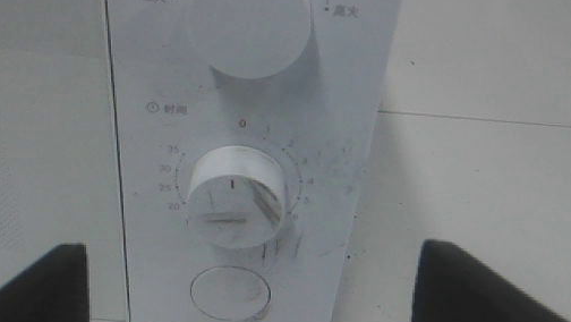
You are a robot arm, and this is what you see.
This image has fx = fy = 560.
- To reach the microwave at (137, 69), which way would the round button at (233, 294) need to slide across the image, right or left?
= left
- Given the round button, is the microwave at (137, 69) down or up from it in the picture?
= up
